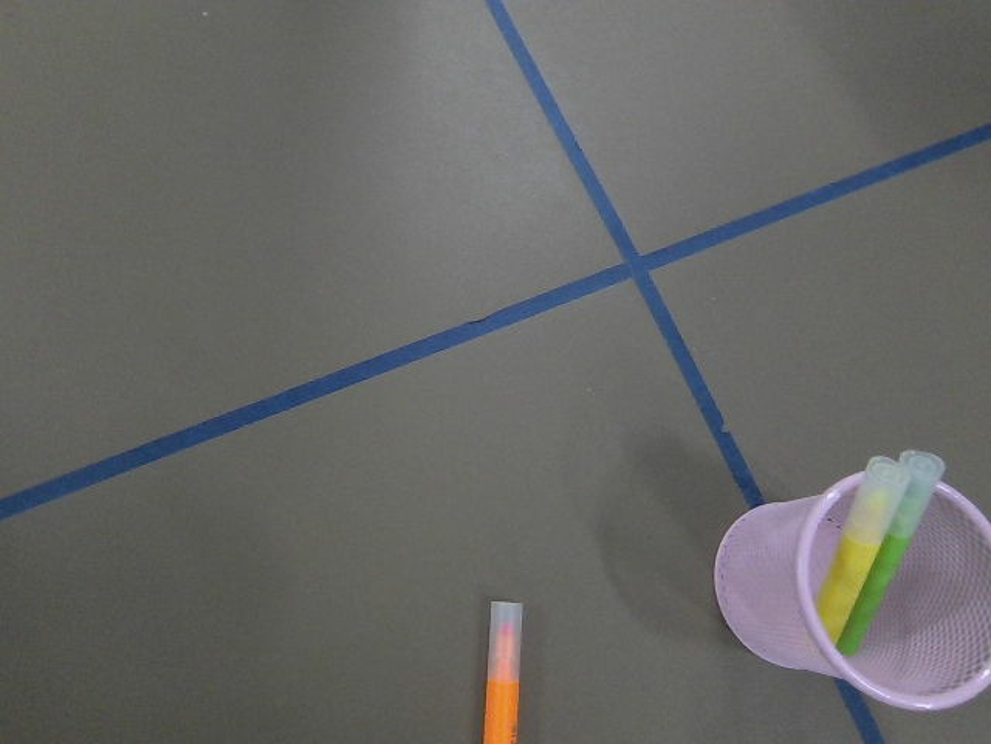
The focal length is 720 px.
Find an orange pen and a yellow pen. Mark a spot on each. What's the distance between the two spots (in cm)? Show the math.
Orange pen: at (507, 613), depth ≈ 34.9 cm
Yellow pen: at (886, 479), depth ≈ 27.3 cm
Gap in the image plane ≈ 16.2 cm
Depth gap = 34.9 - 27.3 = 7.6 cm
Straight-line distance = sqrt(gap in the image plane^2 + depth gap^2) = sqrt(16.2^2 + 7.6^2) = 17.9 cm
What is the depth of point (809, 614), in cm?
27.1
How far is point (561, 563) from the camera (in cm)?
36.6
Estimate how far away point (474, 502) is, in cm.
37.0
